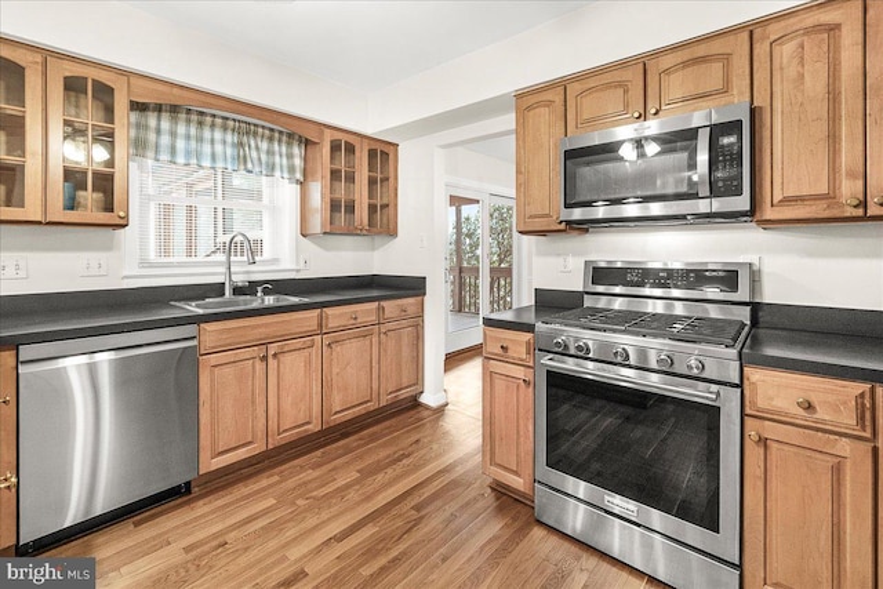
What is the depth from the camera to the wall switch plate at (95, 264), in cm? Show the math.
Edges: (80, 266), (108, 266)
Real size across the view ≈ 15.5 cm
Size in the image = 108 - 80 = 28 px
Focal length ≈ 450 px
Depth = focal length · real size / size in the image = 450 · 15.5 / 28 = 249.1 cm
